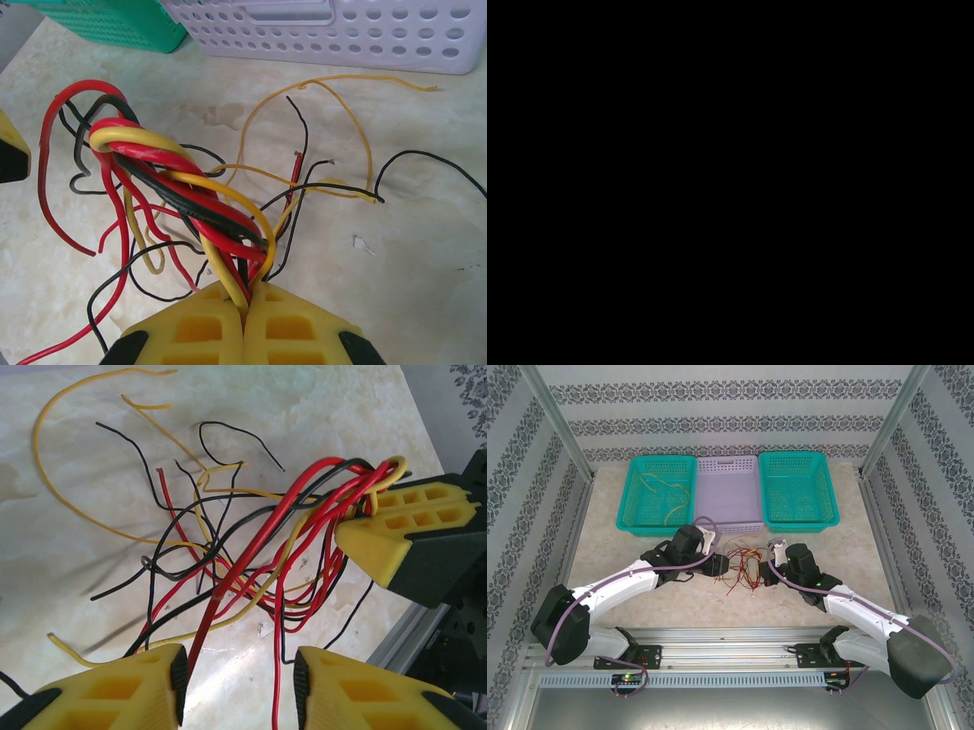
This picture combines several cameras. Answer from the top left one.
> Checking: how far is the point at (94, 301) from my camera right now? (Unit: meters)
~0.244 meters
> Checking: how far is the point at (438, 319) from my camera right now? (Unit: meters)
~0.153 meters
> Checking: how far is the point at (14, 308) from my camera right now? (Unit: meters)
~0.278 meters
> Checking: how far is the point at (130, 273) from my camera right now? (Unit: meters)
~0.239 meters
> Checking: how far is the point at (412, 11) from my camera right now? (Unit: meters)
~0.168 meters
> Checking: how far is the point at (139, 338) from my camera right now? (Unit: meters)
~0.062 meters
